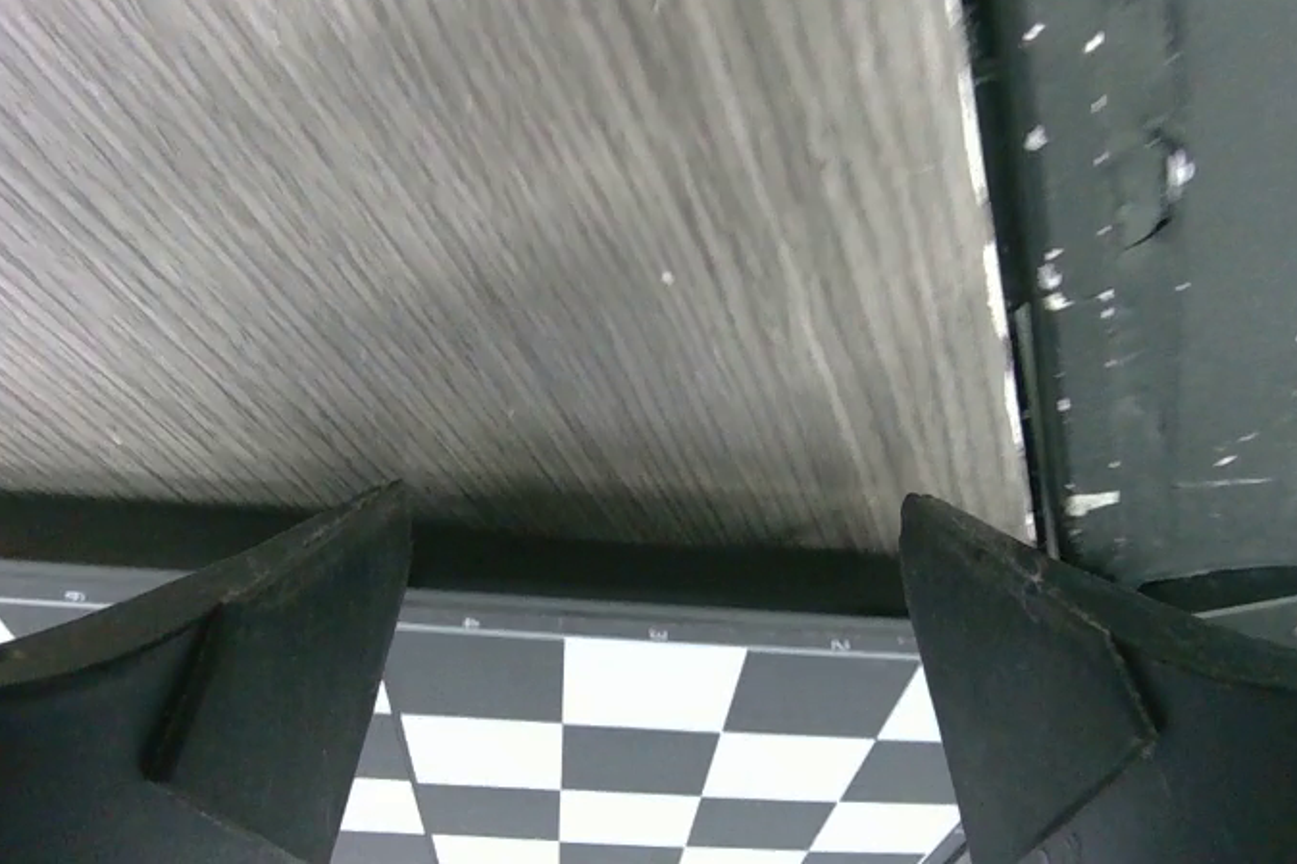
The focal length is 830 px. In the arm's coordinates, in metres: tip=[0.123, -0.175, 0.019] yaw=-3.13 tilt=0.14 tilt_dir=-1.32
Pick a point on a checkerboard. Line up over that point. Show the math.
Checkerboard: at (568, 749)
Spot straight below the gripper: (656, 465)
Gap right in the image ≈ -0.021 m
Gap up in the image ≈ -0.076 m
Image right, in the arm's axes = (cos(yaw), sin(yaw)) = (cos(-3.13), sin(-3.13)) = (-1.000, -0.012)
Image up, in the arm's axes = (-sin(yaw), cos(yaw)) = (0.012, -1.000)
Move = gap right × image right + gap up × image up = -0.021 × (-1.000, -0.012) + (-0.076) × (0.012, -1.000) = (0.020, 0.076) m
Target = tip + move = (0.123, -0.175) + (0.020, 0.076) = (0.143, -0.099) m
Distance to move = √(0.020² + 0.076²) = 0.079 m
Lined up already (within 0.02 m)? 0.079 ≥ 0.02, so no
